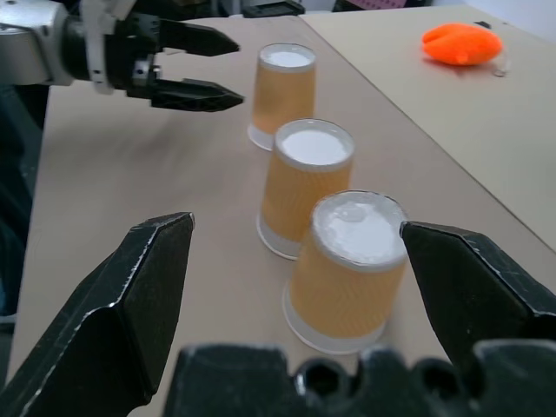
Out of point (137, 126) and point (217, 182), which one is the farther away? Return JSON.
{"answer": "point (137, 126)"}
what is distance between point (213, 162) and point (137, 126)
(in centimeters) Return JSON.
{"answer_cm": 10.5}
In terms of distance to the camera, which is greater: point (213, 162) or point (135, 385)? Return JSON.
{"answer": "point (213, 162)"}
